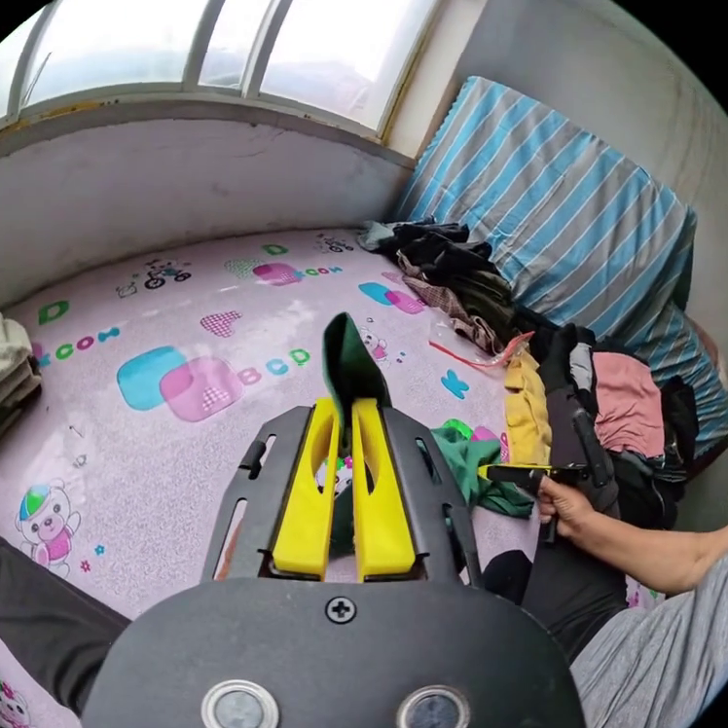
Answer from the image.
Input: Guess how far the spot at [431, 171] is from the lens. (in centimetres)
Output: ~131.6 centimetres
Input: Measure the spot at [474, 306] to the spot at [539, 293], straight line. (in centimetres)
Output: ~46.0 centimetres
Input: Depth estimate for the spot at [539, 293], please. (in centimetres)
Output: ~118.6 centimetres
